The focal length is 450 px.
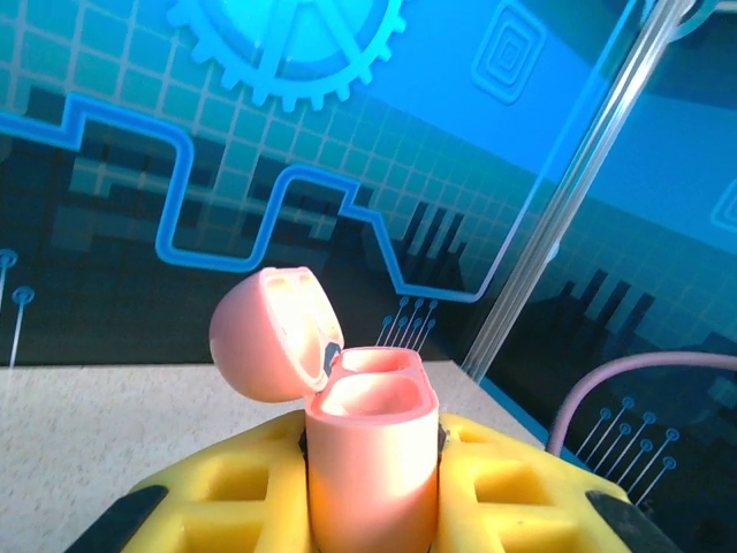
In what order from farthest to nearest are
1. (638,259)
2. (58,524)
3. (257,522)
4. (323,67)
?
1. (638,259)
2. (323,67)
3. (58,524)
4. (257,522)

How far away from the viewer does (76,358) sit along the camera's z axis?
0.513m

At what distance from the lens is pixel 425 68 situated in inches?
22.94

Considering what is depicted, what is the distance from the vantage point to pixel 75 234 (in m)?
0.454

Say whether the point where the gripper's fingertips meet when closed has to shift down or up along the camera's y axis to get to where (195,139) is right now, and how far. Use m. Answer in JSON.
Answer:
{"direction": "up", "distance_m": 0.179}

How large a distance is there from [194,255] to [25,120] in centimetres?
20.4

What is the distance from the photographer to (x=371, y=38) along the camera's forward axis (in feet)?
1.726

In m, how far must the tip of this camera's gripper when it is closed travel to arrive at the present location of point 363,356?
0.017

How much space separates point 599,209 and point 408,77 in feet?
1.486

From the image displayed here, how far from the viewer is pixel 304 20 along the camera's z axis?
18.81 inches

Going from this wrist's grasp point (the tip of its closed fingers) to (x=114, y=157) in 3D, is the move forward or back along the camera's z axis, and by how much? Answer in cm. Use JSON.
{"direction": "forward", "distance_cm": 34.9}

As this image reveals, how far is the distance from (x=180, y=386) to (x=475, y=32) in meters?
0.595

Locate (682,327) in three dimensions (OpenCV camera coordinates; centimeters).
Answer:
(48.7, 8.0, 68.8)

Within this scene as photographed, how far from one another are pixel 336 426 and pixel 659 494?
0.832 meters

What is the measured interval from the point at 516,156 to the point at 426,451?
75.7cm

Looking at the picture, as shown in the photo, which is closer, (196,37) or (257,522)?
(257,522)

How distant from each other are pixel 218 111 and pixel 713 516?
2.777 feet

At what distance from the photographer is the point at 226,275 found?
569mm

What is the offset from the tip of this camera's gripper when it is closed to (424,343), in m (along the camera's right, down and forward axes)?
(0.105, 0.095, 0.762)

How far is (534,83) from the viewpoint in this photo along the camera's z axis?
69.5cm

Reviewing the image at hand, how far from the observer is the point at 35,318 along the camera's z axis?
46.9 cm

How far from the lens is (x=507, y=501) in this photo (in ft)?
0.218

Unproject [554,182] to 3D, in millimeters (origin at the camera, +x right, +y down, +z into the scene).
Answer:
(348, -174, 835)

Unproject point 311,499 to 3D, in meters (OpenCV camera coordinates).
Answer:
(-0.009, 0.036, 0.072)

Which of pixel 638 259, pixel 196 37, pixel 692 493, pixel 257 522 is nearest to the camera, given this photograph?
pixel 257 522

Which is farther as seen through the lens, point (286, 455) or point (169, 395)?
point (169, 395)
